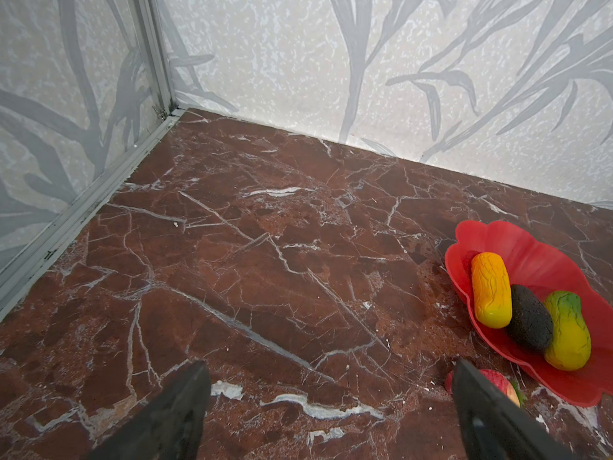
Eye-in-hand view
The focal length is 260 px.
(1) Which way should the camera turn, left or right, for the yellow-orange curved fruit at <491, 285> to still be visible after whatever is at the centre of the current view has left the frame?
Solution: Right.
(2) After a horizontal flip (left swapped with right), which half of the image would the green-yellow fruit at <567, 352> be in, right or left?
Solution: Left.
